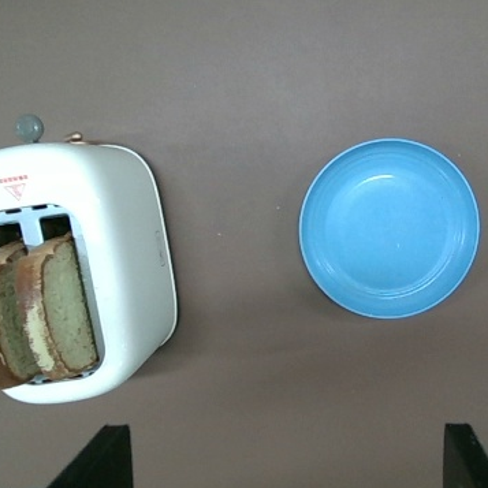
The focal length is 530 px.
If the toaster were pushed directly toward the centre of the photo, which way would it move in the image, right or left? right
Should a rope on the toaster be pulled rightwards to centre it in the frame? yes
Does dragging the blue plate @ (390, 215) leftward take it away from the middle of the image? no
